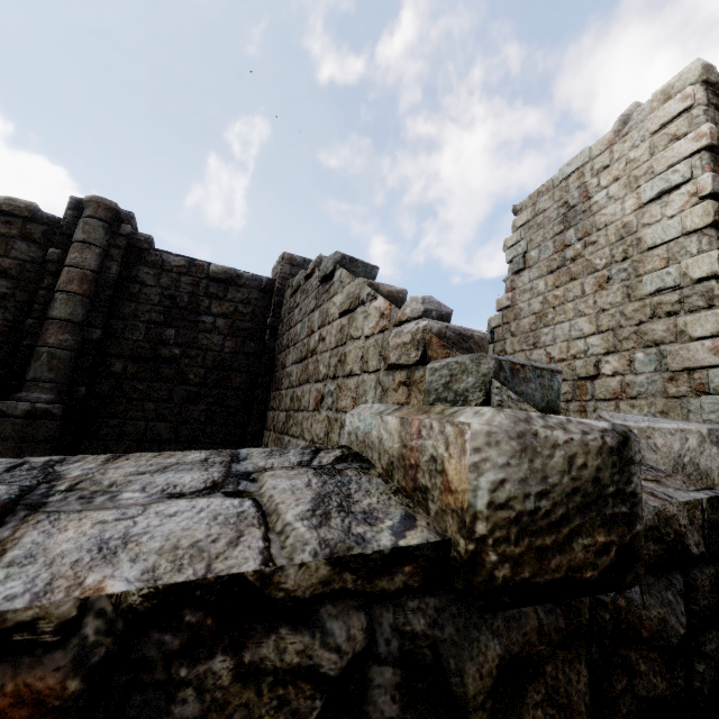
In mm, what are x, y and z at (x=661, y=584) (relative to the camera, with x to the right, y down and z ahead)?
(957, 715, 1141)

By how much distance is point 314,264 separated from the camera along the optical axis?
7.41 meters

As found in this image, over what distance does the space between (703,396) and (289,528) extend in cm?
651

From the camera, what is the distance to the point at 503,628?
0.87 m

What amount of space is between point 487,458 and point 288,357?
7.50 meters

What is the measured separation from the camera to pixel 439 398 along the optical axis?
2.87 metres

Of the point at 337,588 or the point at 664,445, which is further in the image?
the point at 664,445

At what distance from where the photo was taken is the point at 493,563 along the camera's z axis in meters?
0.79

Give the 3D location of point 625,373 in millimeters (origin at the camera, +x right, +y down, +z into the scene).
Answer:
(4530, 239, 6129)

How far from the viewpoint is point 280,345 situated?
362 inches

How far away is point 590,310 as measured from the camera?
22.9 feet

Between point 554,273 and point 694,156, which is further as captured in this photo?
point 554,273

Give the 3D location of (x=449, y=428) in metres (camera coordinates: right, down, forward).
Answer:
(0.23, 0.17, 0.91)

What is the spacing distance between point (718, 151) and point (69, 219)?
493 inches

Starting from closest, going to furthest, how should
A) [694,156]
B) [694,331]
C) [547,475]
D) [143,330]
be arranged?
[547,475] < [694,331] < [694,156] < [143,330]

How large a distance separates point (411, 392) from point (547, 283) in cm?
640

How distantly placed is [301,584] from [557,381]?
2.79 metres

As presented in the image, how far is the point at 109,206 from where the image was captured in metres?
8.40

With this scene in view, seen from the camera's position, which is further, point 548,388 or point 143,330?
point 143,330

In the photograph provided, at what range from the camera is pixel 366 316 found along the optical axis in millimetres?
4637

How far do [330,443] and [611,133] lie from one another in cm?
809

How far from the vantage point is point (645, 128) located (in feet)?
21.1

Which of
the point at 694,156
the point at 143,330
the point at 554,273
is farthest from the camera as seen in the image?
the point at 143,330
